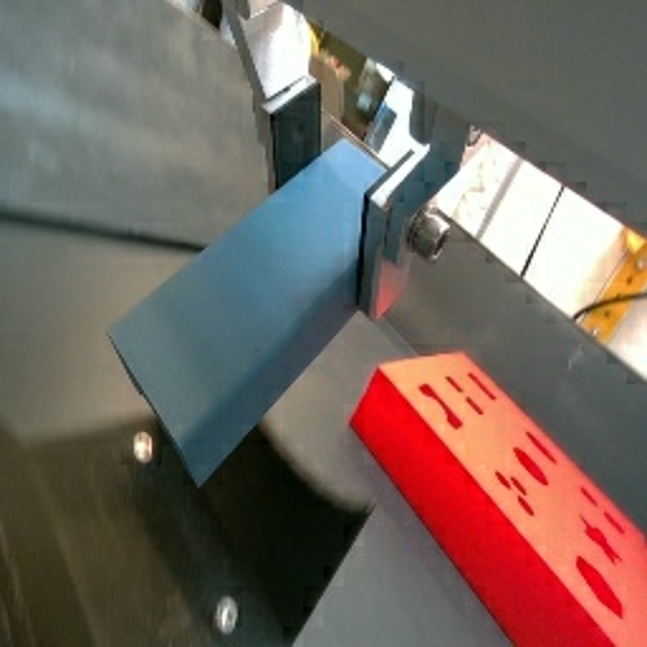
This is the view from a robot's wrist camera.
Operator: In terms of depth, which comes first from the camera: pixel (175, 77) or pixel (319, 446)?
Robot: Pixel (319, 446)
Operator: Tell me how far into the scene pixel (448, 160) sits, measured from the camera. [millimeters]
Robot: 101mm
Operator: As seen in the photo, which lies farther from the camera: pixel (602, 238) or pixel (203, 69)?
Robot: Pixel (602, 238)
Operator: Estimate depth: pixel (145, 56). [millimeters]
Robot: 389mm
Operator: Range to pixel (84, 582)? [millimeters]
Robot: 149mm
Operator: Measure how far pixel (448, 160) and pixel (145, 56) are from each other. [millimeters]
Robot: 391mm
